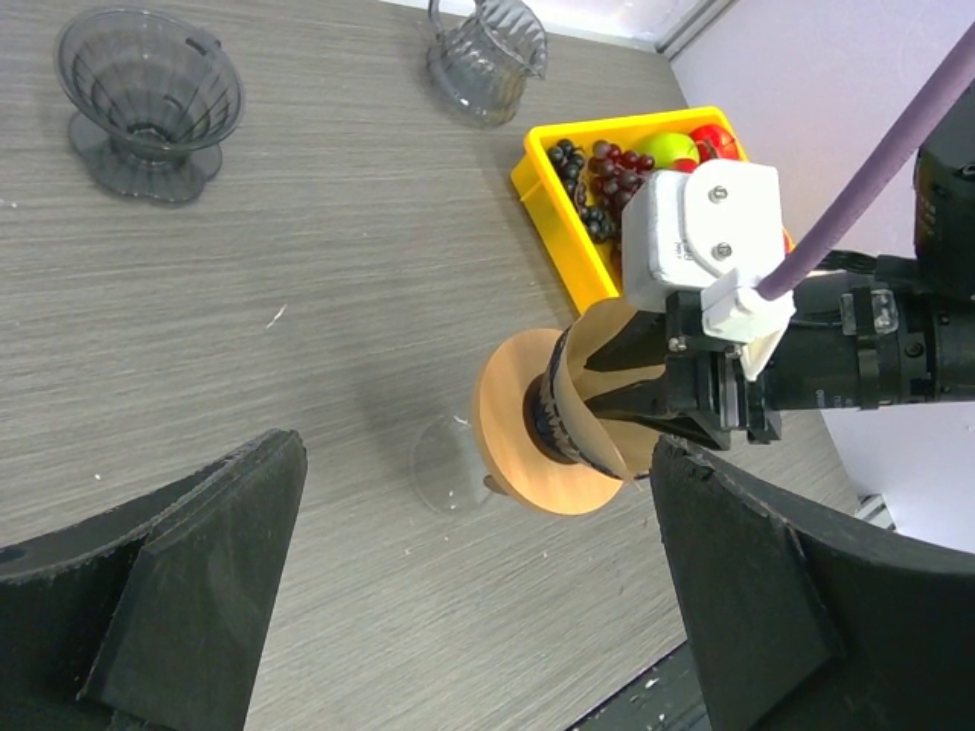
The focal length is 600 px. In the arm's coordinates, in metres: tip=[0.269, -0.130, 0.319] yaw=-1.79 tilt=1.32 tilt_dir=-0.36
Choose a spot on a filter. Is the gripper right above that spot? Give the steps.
Filter: pixel (154, 87)
Spot straight below the gripper: (248, 556)
Gap right in the picture ≈ -0.119 m
Gap up in the picture ≈ 0.303 m
Picture right, in the arm's axes = (cos(yaw), sin(yaw)) = (cos(-1.79), sin(-1.79)) = (-0.217, -0.976)
Picture up, in the arm's axes = (-sin(yaw), cos(yaw)) = (0.976, -0.217)
Move = gap right × picture right + gap up × picture up = -0.119 × (-0.217, -0.976) + 0.303 × (0.976, -0.217) = (0.322, 0.050) m
Target = tip + move = (0.269, -0.130) + (0.322, 0.050) = (0.591, -0.080) m
Length of the move = √(0.322² + 0.050²) = 0.326 m
Lined up (within 0.02 m)? 0.326 ≥ 0.02, so no
